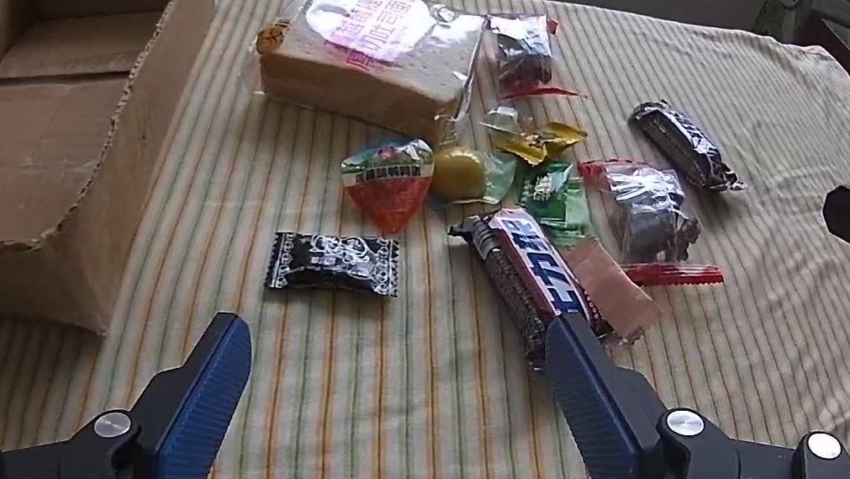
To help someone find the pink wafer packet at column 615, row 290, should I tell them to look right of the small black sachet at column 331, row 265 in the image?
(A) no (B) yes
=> (B) yes
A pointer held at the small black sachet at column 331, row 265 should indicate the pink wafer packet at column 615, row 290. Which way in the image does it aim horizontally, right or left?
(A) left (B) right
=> (B) right
